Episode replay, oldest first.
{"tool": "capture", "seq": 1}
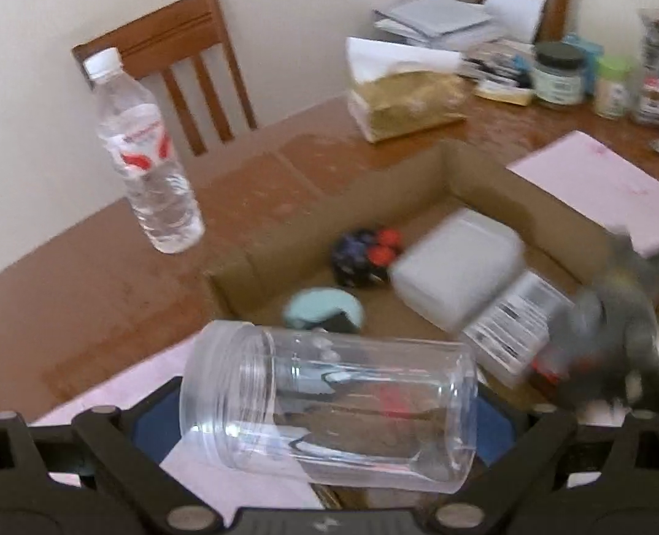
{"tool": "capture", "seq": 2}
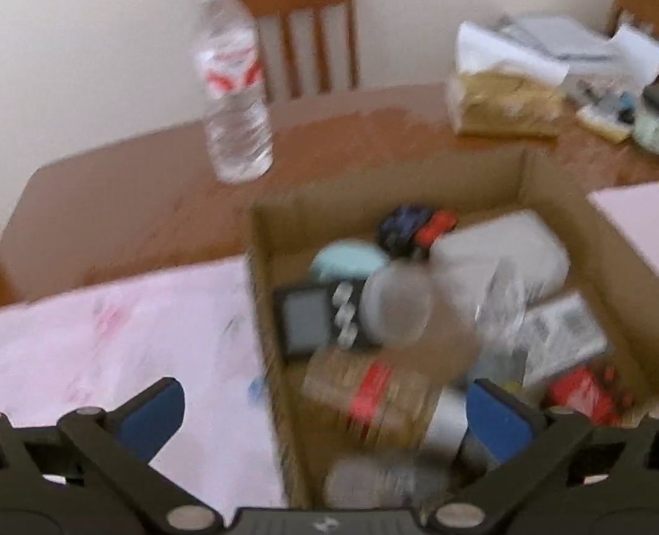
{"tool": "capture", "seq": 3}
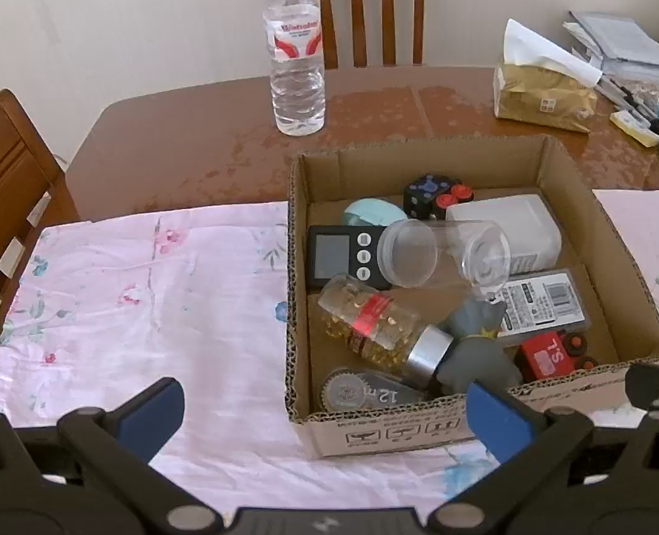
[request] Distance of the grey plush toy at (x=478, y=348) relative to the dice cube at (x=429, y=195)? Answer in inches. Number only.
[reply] 6.3
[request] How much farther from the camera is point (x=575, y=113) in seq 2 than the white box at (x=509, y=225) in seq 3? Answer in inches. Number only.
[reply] 7.9
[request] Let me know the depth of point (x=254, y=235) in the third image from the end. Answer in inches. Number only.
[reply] 18.2
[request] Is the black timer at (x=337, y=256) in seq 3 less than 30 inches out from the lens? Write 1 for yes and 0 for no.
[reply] 1
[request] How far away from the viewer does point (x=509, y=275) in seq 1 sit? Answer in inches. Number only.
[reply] 12.1
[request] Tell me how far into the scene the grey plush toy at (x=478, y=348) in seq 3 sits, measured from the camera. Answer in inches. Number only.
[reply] 10.9
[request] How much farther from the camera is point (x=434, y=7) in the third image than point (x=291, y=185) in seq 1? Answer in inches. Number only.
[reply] 24.2
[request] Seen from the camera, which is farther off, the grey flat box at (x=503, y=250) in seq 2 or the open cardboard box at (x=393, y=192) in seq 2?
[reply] open cardboard box
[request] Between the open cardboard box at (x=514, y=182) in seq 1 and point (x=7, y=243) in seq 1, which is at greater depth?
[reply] point (x=7, y=243) in seq 1
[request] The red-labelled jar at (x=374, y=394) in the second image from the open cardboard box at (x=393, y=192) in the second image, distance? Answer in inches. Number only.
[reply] 7.2
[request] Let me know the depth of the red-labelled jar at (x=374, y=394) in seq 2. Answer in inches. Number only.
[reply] 9.0
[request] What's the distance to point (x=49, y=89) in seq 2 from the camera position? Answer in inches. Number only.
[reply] 40.7
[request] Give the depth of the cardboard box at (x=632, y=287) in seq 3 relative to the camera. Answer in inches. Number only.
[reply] 11.0
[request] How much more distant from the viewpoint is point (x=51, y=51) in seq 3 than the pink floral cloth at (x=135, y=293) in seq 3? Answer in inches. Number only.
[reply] 29.0
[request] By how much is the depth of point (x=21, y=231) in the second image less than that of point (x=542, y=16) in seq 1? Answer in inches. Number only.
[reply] 25.2
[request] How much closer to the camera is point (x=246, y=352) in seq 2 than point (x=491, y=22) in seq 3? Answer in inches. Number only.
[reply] 32.8
